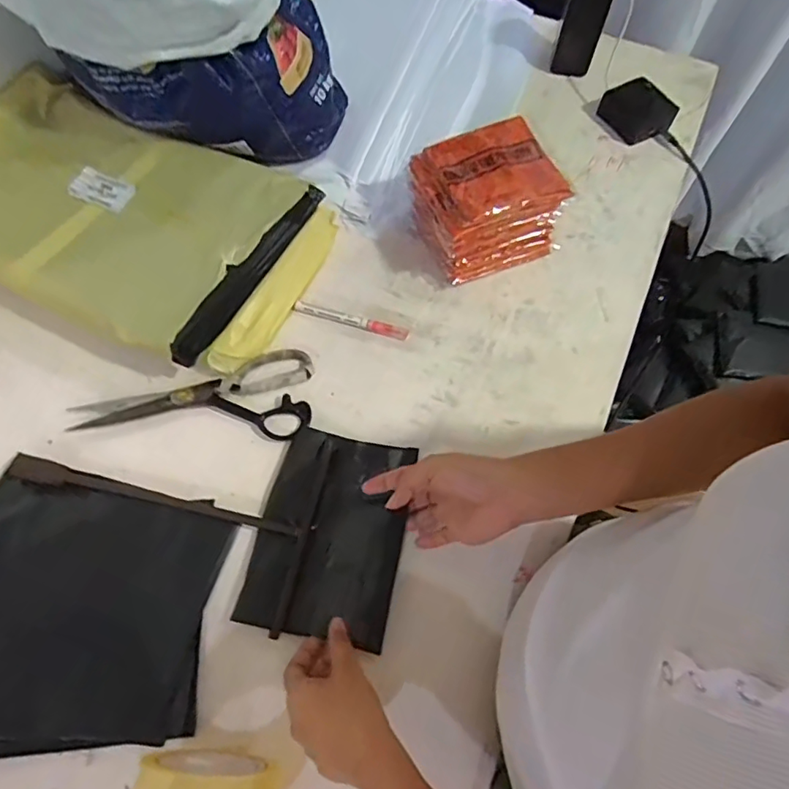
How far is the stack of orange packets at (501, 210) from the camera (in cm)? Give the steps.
Edge pixels: (417, 226), (563, 175)
Physical span across the view: about 17.7 cm
Span in pixels = sqrt((563 - 417)^2 + (226 - 175)^2) = 155 px
Focal length: about 540 px
Depth = focal length * physical span / span in pixels = 540 * 17.7 / 155 = 61.7 cm
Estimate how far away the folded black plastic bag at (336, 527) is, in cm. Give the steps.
Edge pixels: (314, 428), (270, 638)
Physical span across the view: about 20.1 cm
Span in pixels = sqrt((314 - 270)^2 + (638 - 428)^2) = 215 px
Depth = focal length * physical span / span in pixels = 540 * 20.1 / 215 = 50.5 cm
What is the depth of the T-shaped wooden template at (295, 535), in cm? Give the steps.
Edge pixels: (12, 460), (284, 631)
Physical span across the view: about 30.9 cm
Span in pixels = sqrt((284 - 12)^2 + (631 - 460)^2) = 321 px
Depth = focal length * physical span / span in pixels = 540 * 30.9 / 321 = 52.0 cm
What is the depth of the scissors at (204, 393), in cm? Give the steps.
Edge pixels: (68, 431), (313, 362)
Physical span across the view: about 26.7 cm
Span in pixels = sqrt((313 - 68)^2 + (431 - 362)^2) = 255 px
Depth = focal length * physical span / span in pixels = 540 * 26.7 / 255 = 56.5 cm
